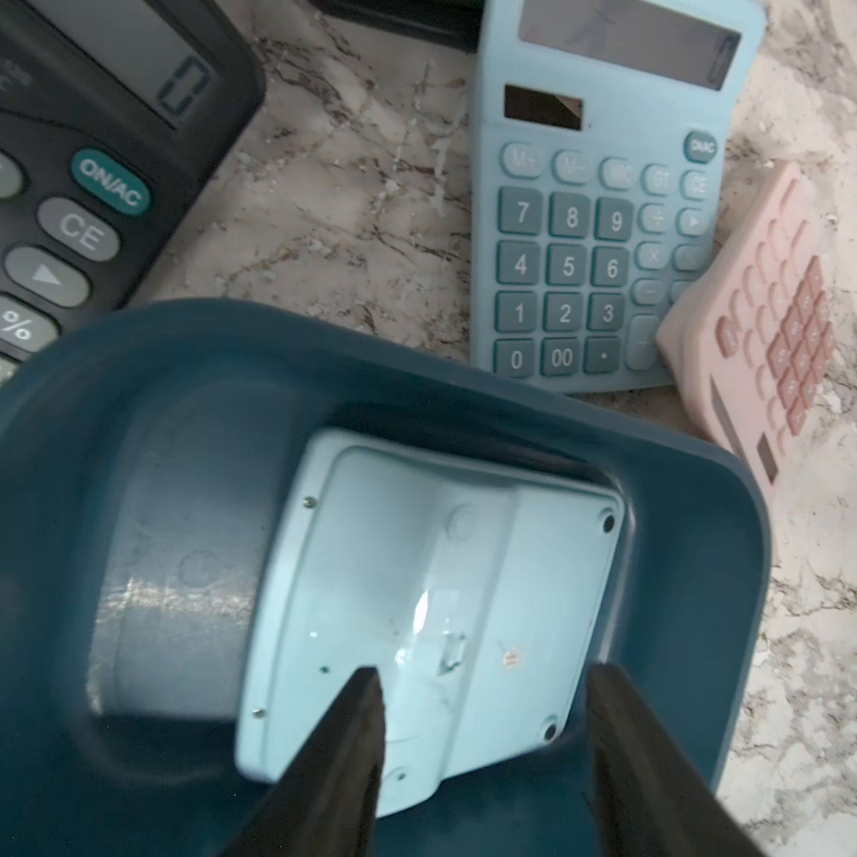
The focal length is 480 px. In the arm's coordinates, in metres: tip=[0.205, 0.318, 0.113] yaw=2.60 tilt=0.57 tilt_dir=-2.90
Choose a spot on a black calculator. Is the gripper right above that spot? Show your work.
Black calculator: pixel (11, 138)
Where the gripper would land: (397, 582)
Error right in the image ≈ -0.091 m
Error up in the image ≈ 0.110 m
Image right, in the arm's axes = (cos(yaw), sin(yaw)) = (cos(2.60), sin(2.60)) = (-0.857, 0.516)
Image up, in the arm's axes = (-sin(yaw), cos(yaw)) = (-0.516, -0.857)
Move = error right × image right + error up × image up = -0.091 × (-0.857, 0.516) + 0.110 × (-0.516, -0.857) = (0.021, -0.141) m
Goal = tip + move = (0.205, 0.318) + (0.021, -0.141) = (0.226, 0.177) m
Length of the move = √(0.021² + (-0.141)²) = 0.143 m
Lined up (within 0.02 m)? 0.143 ≥ 0.02, so no
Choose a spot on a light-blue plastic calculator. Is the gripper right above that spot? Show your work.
Light-blue plastic calculator: pixel (607, 81)
Where the gripper would land: (397, 582)
Error right in the image ≈ 0.082 m
Error up in the image ≈ 0.164 m
Image right, in the arm's axes = (cos(yaw), sin(yaw)) = (cos(2.60), sin(2.60)) = (-0.857, 0.516)
Image up, in the arm's axes = (-sin(yaw), cos(yaw)) = (-0.516, -0.857)
Move = error right × image right + error up × image up = 0.082 × (-0.857, 0.516) + 0.164 × (-0.516, -0.857) = (-0.155, -0.098) m
Goal = tip + move = (0.205, 0.318) + (-0.155, -0.098) = (0.050, 0.220) m
Length of the move = √((-0.155)² + (-0.098)²) = 0.183 m
Lined up (within 0.02 m)? 0.183 ≥ 0.02, so no
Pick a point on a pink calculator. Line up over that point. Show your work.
Pink calculator: pixel (745, 337)
Where the gripper would land: (397, 582)
Error right in the image ≈ 0.157 m
Error up in the image ≈ 0.079 m
Image right, in the arm's axes = (cos(yaw), sin(yaw)) = (cos(2.60), sin(2.60)) = (-0.857, 0.516)
Image up, in the arm's axes = (-sin(yaw), cos(yaw)) = (-0.516, -0.857)
Move = error right × image right + error up × image up = 0.157 × (-0.857, 0.516) + 0.079 × (-0.516, -0.857) = (-0.175, 0.013) m
Goal = tip + move = (0.205, 0.318) + (-0.175, 0.013) = (0.030, 0.331) m
Length of the move = √((-0.175)² + 0.013²) = 0.175 m
Already lined up (within 0.02 m)? 0.175 ≥ 0.02, so no
